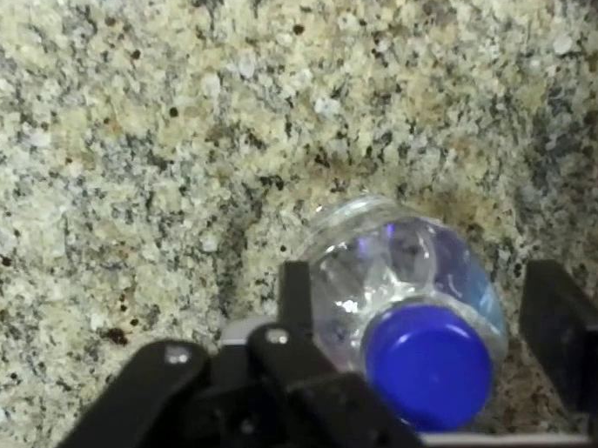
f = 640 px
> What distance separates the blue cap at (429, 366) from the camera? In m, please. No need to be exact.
0.15 meters
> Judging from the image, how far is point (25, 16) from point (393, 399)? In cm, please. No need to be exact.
27 centimeters
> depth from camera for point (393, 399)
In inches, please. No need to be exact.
6 inches
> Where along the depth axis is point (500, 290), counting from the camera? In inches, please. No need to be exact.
13 inches
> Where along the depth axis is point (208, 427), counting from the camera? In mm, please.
115 millimeters
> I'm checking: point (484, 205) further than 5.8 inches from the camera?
yep
